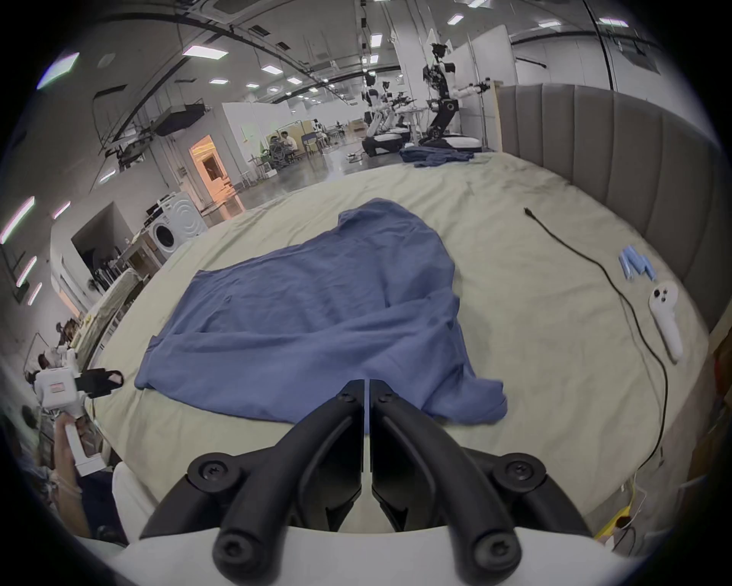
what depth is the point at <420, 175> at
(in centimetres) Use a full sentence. The camera is separated from the point at <420, 175> by 66.4 cm.
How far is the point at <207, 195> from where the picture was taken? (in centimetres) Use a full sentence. The camera is separated from the point at <207, 195> by 538.8 cm.
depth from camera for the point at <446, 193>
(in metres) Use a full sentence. From the viewpoint of this photo, the point at <446, 193> is 0.495 m away.
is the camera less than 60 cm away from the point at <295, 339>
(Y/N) Y
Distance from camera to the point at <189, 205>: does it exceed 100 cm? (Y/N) Y
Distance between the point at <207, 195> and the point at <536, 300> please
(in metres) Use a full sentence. Measured in 3D, the distance from the point at <207, 195> to the point at <536, 300> is 8.126 m.
